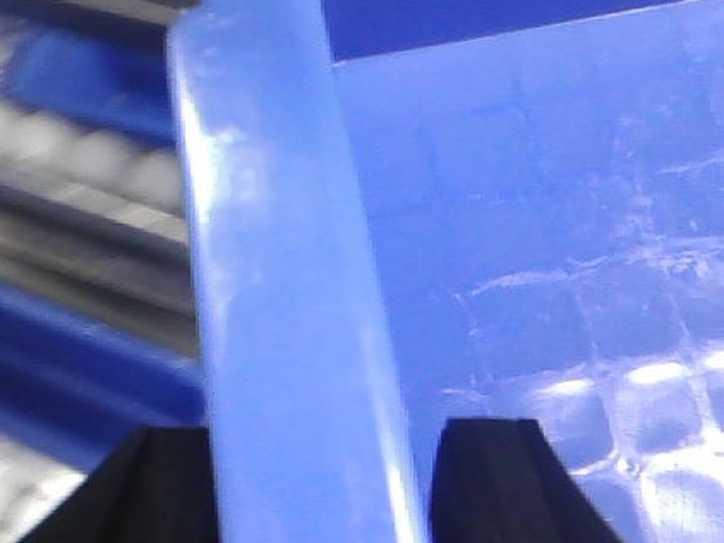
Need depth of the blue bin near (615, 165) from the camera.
The depth is 27.5 cm.

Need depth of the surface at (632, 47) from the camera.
The depth is 28.9 cm.

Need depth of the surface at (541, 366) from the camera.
The depth is 25.1 cm.

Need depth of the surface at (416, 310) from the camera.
The depth is 27.6 cm.

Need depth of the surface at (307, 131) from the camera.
The depth is 8.9 cm.

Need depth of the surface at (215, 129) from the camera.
The depth is 9.0 cm.

